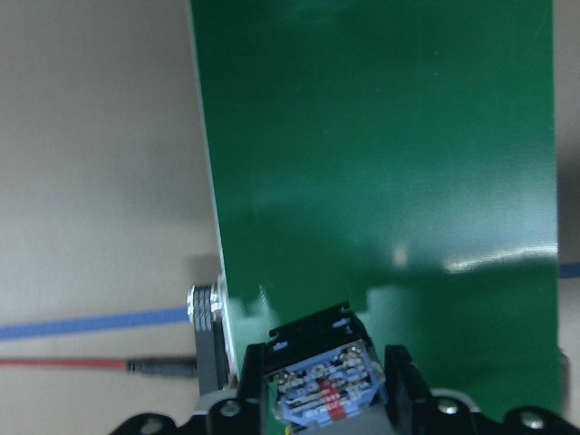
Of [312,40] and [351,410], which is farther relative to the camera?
[312,40]

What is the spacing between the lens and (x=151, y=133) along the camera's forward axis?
25.2cm

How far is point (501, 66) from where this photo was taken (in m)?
0.170

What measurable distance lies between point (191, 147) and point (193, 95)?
0.099ft

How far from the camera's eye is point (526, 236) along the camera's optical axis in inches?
7.15

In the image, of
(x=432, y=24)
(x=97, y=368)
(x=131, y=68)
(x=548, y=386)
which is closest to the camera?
(x=432, y=24)

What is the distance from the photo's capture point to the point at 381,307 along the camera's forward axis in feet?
0.616

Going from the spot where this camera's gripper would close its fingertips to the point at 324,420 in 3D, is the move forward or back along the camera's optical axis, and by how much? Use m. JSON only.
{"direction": "back", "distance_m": 0.053}

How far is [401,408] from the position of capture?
0.117m

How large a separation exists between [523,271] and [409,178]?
0.215 ft

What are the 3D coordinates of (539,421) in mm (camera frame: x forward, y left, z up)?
(99, -59, -48)

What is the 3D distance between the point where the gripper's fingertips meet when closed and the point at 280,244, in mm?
55

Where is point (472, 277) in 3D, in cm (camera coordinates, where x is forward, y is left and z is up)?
(18.5, -7.9, -2.6)

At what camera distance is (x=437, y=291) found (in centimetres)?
18.6

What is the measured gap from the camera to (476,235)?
182 millimetres

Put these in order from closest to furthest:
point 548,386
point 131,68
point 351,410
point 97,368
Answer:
point 351,410 < point 548,386 < point 131,68 < point 97,368

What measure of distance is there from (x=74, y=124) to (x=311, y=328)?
7.62 inches

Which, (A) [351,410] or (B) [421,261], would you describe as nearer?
(A) [351,410]

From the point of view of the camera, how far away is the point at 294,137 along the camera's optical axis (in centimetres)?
17.6

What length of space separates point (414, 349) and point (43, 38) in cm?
26.4

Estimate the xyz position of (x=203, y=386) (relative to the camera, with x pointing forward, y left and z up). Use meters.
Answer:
(0.222, 0.047, -0.088)

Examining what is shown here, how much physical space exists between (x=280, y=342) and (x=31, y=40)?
22.9 cm

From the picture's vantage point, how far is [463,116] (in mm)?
174

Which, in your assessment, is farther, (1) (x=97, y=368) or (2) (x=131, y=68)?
(1) (x=97, y=368)

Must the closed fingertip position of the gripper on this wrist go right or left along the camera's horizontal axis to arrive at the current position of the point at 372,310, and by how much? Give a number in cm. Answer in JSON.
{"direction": "right", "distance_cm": 2.3}

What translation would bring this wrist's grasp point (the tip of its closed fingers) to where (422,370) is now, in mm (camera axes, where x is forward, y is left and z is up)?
(32, -47, -12)

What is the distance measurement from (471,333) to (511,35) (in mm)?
127
